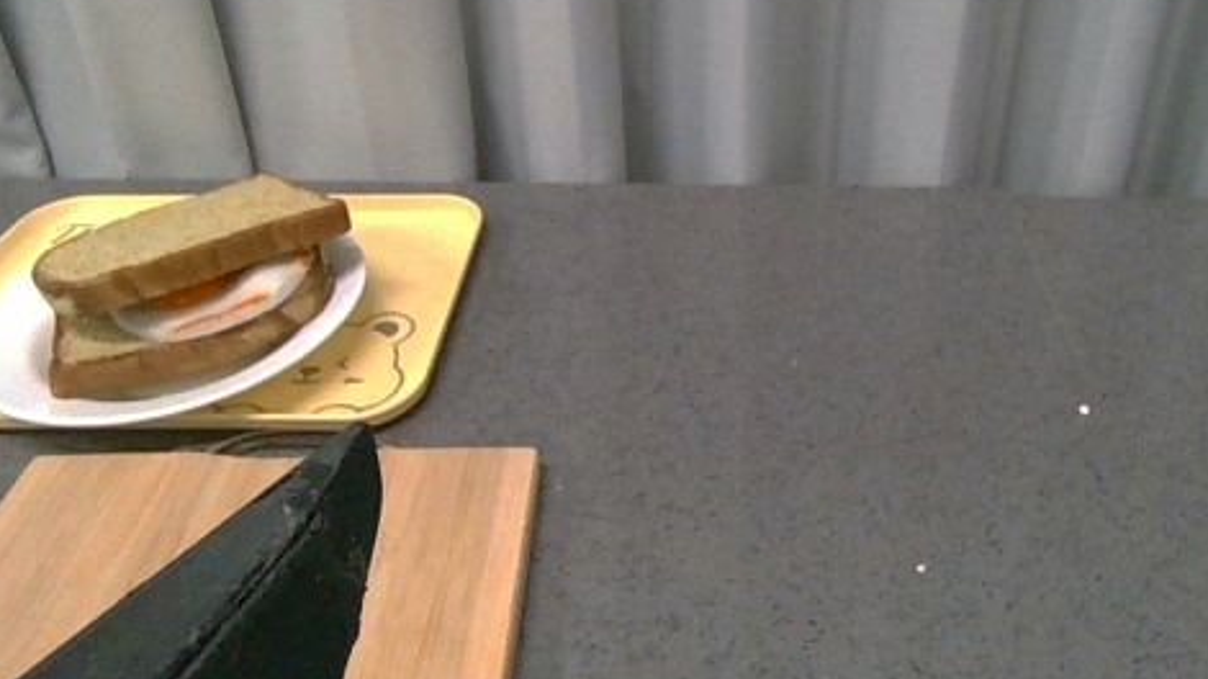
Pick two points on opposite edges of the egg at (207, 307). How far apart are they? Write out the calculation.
Real size: about 8.5 cm
Edges: (132, 332), (303, 277)
Size in pixels = sqrt((303 - 132)^2 + (332 - 277)^2) = 180 px
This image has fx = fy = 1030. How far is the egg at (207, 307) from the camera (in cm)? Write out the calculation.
Distance from the camera = focal length * real size / size in pixels = 1030 * 8.5 / 180 = 48.6 cm
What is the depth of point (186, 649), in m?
0.07
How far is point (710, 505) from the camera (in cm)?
47.5
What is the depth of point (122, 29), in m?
0.68
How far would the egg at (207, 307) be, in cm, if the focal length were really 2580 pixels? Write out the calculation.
Distance from the camera = focal length * real size / size in pixels = 2580 * 8.5 / 180 = 121.8 cm
